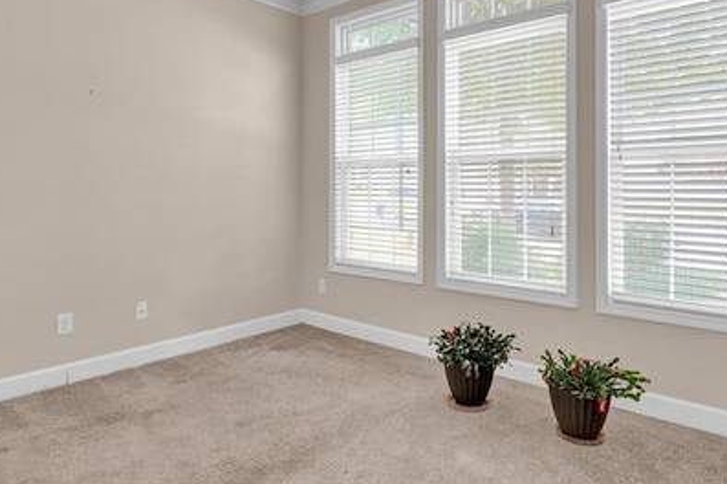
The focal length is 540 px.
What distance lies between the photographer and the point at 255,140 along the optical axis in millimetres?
4402

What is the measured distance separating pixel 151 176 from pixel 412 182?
6.13 ft

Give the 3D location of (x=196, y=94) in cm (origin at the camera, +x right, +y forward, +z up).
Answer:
(-124, 395, 111)

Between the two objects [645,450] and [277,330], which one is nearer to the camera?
[645,450]

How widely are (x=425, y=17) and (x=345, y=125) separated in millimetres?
1136

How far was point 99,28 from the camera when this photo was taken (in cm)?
338

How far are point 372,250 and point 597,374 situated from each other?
211cm

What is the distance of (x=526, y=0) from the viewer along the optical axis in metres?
3.24

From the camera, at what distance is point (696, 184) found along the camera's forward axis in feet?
8.70

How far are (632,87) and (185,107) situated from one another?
2979mm

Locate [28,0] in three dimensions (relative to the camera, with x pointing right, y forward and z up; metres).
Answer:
(-1.95, 3.06, 1.41)

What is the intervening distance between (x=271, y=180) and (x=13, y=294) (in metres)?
2.02

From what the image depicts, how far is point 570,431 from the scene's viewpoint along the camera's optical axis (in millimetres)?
2628

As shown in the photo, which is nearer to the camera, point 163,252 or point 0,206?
point 0,206

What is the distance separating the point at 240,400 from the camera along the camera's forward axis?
320cm

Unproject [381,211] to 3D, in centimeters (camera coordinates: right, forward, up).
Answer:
(15, 424, 25)

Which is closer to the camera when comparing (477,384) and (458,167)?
(477,384)

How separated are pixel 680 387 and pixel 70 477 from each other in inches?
114

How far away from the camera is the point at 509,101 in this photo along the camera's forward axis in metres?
3.35

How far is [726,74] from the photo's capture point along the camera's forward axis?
8.21 ft

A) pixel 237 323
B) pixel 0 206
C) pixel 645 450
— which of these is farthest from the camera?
pixel 237 323

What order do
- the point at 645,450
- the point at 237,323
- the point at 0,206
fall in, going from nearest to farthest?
the point at 645,450 < the point at 0,206 < the point at 237,323

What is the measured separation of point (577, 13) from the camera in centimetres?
296
